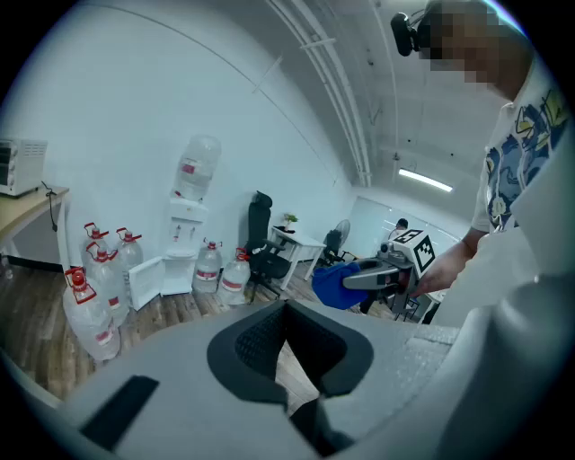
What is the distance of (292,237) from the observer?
6.275 feet

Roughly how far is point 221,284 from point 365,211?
12.881ft

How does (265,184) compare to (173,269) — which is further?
(265,184)

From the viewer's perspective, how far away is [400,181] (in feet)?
9.874

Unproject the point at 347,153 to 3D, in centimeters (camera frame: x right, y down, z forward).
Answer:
(148.6, -188.6, 294.4)

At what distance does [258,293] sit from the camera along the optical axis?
1.548 meters

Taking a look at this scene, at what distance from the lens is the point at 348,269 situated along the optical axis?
222 mm

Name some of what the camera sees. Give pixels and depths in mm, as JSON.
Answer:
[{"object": "cloth", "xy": [332, 286], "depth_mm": 222}, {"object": "dispenser", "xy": [186, 243], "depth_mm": 954}]

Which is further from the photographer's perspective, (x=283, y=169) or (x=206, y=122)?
(x=283, y=169)

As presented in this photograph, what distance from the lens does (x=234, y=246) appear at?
5.331ft

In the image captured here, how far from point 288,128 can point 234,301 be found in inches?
86.21

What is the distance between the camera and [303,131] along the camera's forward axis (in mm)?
1745

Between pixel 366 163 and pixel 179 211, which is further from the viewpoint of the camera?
pixel 366 163

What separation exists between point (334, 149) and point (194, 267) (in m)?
3.057

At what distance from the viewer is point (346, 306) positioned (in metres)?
0.221

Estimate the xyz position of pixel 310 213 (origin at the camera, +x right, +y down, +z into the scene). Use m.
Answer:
(0.454, -0.311, 2.606)

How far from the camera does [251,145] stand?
131.7 cm

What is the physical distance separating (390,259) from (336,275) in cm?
11.6
